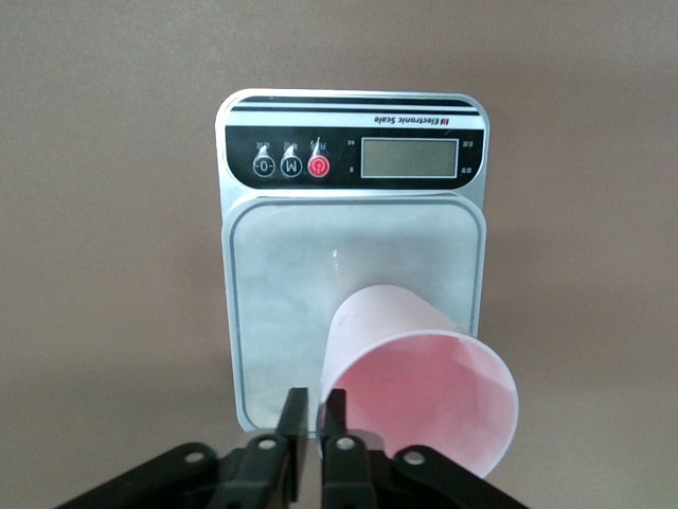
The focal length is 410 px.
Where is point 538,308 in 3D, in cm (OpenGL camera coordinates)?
(13.5, -3.4, -28.1)

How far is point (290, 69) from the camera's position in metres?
0.23

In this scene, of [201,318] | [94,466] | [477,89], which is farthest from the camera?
[94,466]

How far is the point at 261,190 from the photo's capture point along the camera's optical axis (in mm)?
225

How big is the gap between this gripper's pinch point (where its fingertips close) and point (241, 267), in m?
0.09

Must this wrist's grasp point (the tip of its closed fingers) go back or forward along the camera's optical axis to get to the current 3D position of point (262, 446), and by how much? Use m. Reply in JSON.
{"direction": "back", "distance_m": 0.048}

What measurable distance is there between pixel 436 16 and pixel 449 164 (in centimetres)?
8.2

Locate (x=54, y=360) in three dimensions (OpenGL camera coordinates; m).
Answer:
(-0.182, -0.064, -0.257)

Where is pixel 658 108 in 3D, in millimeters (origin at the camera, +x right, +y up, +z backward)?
(196, 93, -252)

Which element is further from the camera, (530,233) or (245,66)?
(530,233)

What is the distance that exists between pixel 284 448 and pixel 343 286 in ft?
0.40

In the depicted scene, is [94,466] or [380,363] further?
[94,466]

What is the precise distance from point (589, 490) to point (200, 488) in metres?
0.35

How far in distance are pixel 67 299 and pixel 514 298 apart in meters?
0.28

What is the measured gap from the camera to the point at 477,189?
0.24 meters

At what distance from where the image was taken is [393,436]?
0.19 meters

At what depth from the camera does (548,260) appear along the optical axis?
0.892ft

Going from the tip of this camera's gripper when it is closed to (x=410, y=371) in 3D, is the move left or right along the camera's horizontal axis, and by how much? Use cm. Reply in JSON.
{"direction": "right", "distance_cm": 4.9}

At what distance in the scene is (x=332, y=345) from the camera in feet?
0.61

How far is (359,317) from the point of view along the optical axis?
7.10 inches

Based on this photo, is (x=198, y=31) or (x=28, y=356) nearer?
(x=198, y=31)

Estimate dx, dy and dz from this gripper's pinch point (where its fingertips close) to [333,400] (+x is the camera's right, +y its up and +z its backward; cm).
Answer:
(0.7, 1.1, 1.5)

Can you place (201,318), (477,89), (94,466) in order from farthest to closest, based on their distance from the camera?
(94,466), (201,318), (477,89)

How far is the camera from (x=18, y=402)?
26.2cm

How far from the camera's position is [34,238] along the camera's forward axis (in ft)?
0.77

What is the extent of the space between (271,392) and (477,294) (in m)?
0.14

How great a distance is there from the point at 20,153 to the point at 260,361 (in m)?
0.17
